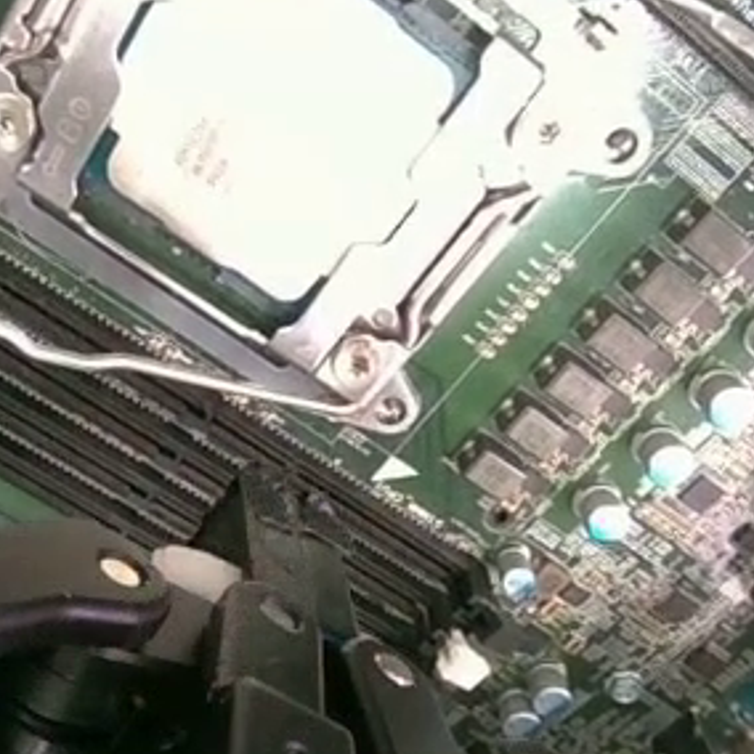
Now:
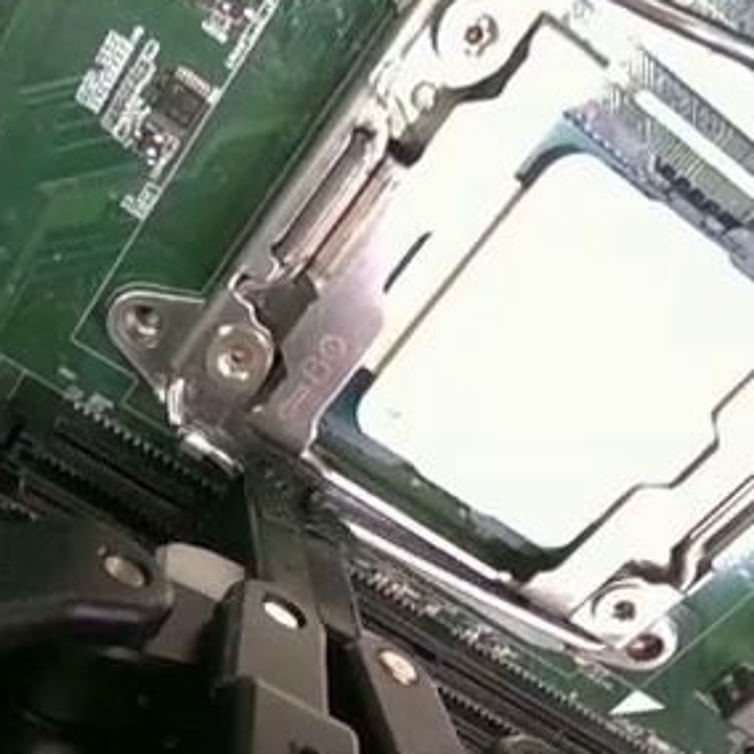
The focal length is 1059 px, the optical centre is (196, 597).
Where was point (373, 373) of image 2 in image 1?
[117, 133]
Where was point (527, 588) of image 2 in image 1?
[273, 344]
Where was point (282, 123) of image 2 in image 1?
out of view
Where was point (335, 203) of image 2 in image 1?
out of view
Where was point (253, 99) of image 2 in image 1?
out of view
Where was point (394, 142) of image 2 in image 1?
out of view
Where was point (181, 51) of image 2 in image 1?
out of view
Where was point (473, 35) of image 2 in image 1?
out of view
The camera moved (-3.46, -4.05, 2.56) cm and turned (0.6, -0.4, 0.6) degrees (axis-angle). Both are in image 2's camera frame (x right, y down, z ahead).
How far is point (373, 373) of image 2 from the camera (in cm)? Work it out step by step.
In image 1: (117, 133)
Lens distortion: small
Corrected for the turn = (117, 133) rotated by (-0.6, 0.4, -0.6) degrees = (120, 147)
Shift in x = 120 - 373 = -253 px
Pixels from centre = 120 - 196 = -76 px
Depth = (focal length * move right - pixels from centre * move ahead) / shift = (1059 * (-3.46) - (-76) * 2.56) / (-253) = (-3664.14 - (-194.56)) / (-253) = -3469.58 / (-253) = 13.7 cm
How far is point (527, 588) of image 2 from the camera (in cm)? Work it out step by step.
In image 1: (273, 344)
Lens distortion: small
Corrected for the turn = (273, 344) rotated by (-0.6, 0.4, -0.6) degrees = (278, 355)
Shift in x = 278 - 527 = -249 px
Pixels from centre = 278 - 196 = 82 px
Depth = (focal length * move right - pixels from centre * move ahead) / shift = (1059 * (-3.46) - 82 * 2.56) / (-249) = (-3664.14 - 209.92) / (-249) = -3874.06 / (-249) = 15.6 cm
